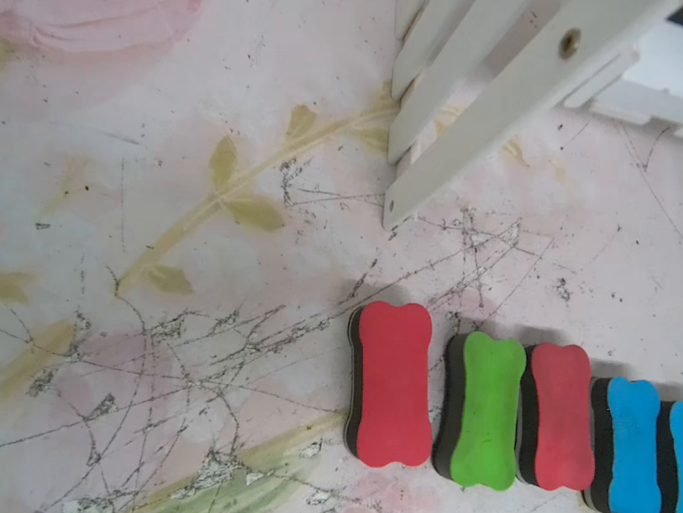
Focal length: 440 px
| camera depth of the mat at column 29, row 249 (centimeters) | 19 |
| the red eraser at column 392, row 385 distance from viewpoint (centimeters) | 21 |
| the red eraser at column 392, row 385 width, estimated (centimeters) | 4 |
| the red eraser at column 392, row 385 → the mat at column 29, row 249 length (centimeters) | 17 |
